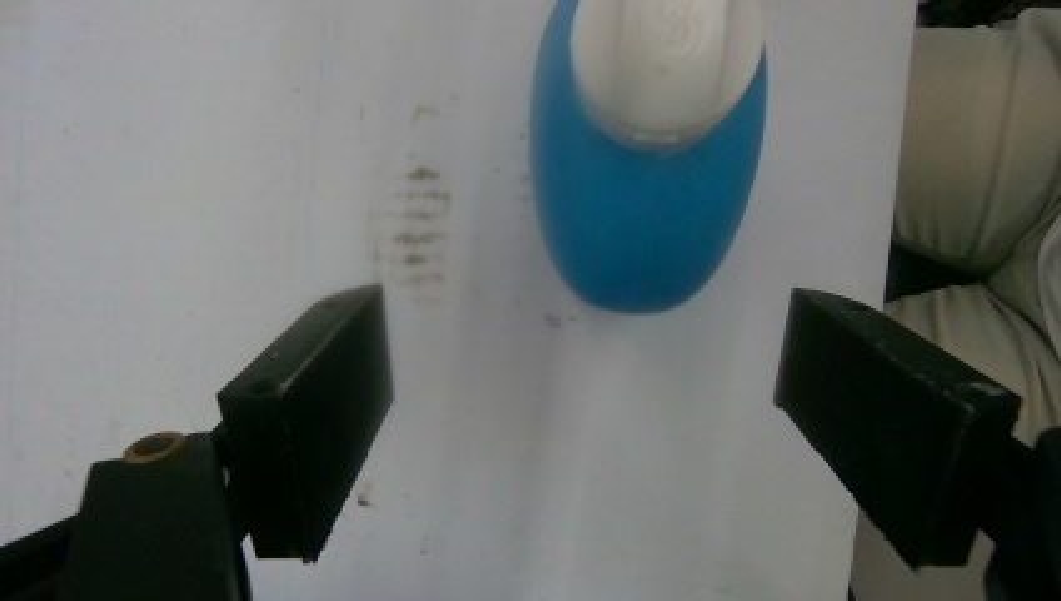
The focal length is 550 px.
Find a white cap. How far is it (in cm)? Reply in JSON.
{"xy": [664, 53], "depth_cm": 8.7}
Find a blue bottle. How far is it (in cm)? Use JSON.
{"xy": [646, 141], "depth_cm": 10.0}
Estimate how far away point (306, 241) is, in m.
0.295
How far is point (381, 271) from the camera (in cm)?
29.1
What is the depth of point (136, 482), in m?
0.061
